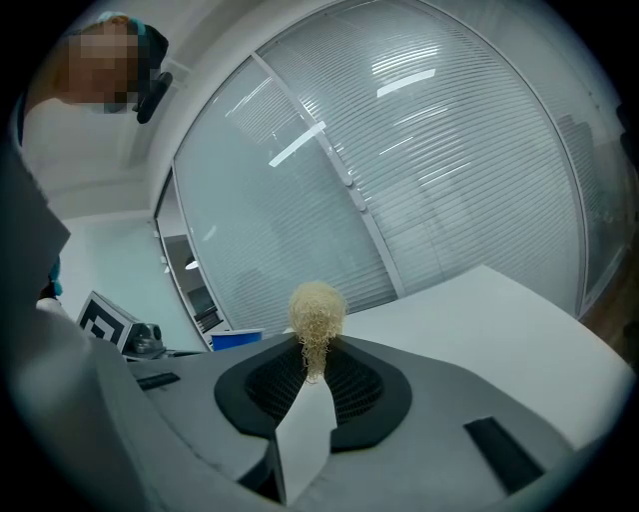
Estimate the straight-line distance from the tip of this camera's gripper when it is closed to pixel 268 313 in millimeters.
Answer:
722

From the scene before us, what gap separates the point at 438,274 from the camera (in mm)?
423

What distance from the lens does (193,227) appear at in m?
0.843

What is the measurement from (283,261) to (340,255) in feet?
0.823

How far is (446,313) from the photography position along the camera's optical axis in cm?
26.7

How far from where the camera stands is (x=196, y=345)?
1206 mm

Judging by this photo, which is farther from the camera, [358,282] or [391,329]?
[358,282]

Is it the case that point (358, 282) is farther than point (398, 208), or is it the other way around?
point (358, 282)

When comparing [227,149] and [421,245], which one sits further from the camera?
[227,149]

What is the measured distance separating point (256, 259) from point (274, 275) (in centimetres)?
12.0

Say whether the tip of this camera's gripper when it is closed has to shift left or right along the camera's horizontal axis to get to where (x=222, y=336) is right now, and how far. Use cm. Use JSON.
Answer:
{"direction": "left", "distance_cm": 12.0}

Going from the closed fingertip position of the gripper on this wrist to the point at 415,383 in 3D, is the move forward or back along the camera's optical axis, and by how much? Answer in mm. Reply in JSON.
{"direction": "back", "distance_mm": 67}

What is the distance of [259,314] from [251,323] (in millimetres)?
120

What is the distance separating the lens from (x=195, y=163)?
732 millimetres

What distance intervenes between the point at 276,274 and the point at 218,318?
201.4 cm

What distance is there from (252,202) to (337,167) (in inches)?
15.80

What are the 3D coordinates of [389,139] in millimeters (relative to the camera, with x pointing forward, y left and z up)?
(387, -226, 371)

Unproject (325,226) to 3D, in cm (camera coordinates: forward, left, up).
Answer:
(53.4, -2.4, 10.4)

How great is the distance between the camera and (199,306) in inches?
82.82

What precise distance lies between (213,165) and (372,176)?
84.5 cm

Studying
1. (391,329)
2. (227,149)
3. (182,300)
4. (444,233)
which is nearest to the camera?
(391,329)

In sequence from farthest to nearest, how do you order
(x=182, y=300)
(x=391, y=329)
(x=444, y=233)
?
(x=182, y=300), (x=444, y=233), (x=391, y=329)

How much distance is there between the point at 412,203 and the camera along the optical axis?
411mm

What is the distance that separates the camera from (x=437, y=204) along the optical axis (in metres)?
0.383

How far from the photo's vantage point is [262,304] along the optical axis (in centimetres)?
73.5

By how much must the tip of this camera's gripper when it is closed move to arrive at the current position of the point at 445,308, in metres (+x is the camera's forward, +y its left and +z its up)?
(0.176, -0.304, -0.072)

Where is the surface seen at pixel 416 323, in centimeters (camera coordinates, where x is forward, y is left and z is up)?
(30.0, -22.8, -15.9)
